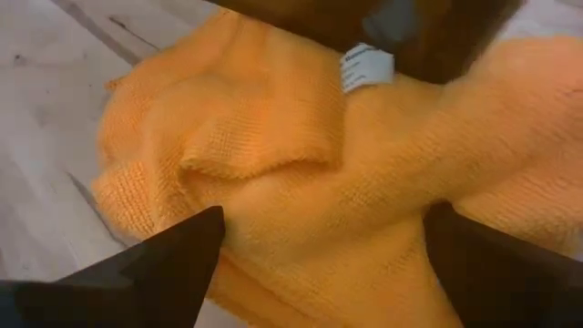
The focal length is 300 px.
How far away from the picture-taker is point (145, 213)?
11.7cm

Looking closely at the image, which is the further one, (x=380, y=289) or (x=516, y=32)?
(x=516, y=32)

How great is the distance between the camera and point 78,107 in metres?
0.187

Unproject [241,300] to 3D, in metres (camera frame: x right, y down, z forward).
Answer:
(-0.019, 0.049, 0.109)

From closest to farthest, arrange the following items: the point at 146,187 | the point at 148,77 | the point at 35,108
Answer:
the point at 146,187
the point at 148,77
the point at 35,108

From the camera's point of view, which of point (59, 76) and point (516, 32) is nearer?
point (516, 32)

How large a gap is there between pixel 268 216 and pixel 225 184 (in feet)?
0.079

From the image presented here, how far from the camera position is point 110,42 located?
20.3cm

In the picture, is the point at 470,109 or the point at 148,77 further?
the point at 148,77

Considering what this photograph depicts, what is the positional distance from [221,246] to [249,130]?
45 millimetres

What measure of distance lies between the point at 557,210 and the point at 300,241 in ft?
0.255

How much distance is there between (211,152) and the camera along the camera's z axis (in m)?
0.112

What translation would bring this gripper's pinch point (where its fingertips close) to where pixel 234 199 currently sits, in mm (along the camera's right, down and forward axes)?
(-33, -6, 2)

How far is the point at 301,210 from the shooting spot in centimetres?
10.1

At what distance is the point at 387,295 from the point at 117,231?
0.420 feet

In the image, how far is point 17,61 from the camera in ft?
0.741

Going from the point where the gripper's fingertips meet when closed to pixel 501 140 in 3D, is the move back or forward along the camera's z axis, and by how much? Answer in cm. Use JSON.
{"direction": "back", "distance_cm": 2.0}

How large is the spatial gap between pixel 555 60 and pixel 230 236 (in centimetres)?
12.0

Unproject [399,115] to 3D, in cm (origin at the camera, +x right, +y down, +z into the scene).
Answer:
(3.7, -1.8, 10.4)

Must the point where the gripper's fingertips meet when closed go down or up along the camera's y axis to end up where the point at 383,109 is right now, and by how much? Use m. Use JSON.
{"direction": "up", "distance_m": 0.039}

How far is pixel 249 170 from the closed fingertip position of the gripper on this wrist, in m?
0.032

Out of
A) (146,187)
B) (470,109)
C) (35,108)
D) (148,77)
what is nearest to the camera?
(470,109)

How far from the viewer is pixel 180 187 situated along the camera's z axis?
4.51 inches

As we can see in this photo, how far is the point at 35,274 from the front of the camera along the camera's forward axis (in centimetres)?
14.9

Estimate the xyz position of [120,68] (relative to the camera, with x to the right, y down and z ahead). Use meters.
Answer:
(-0.112, -0.063, 0.190)

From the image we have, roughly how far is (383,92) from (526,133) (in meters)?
0.046

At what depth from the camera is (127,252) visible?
0.068 meters
